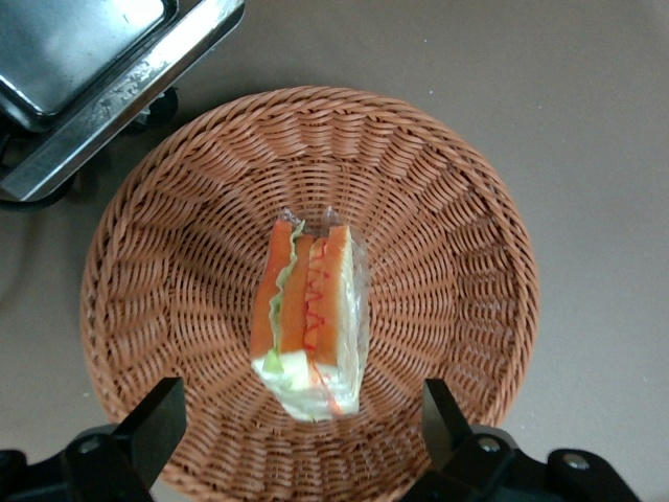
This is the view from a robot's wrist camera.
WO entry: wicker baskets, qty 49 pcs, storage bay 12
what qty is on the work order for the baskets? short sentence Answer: The work order lists 49 pcs of wicker baskets.
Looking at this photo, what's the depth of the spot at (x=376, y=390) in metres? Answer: 0.315 meters.
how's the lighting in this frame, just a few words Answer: Dim but even, slightly soft
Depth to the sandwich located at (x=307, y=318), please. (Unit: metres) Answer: 0.195 meters.
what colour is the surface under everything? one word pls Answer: Grey
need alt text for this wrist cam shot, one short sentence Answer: A plastic-wrapped sandwich sits in a round wicker basket between two black gripper fingers.
